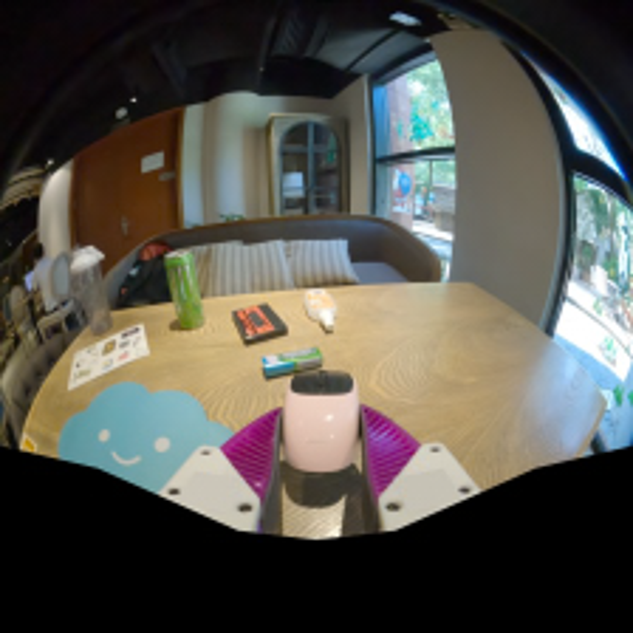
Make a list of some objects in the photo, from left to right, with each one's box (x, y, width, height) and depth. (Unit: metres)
1. gray sofa: [105, 215, 336, 93]; 1.486 m
2. black red backpack: [116, 240, 56, 68]; 1.110 m
3. green can: [164, 249, 39, 82]; 0.397 m
4. striped pillow: [189, 243, 31, 54]; 1.284 m
5. striped pillow: [212, 240, 82, 57]; 1.186 m
6. black red cassette tape: [232, 302, 56, 43]; 0.442 m
7. green blue small box: [263, 348, 59, 31]; 0.346 m
8. arched glass cabinet: [268, 113, 80, 102]; 2.190 m
9. striped pillow: [288, 240, 71, 48]; 1.250 m
10. white orange bottle: [305, 288, 31, 43]; 0.495 m

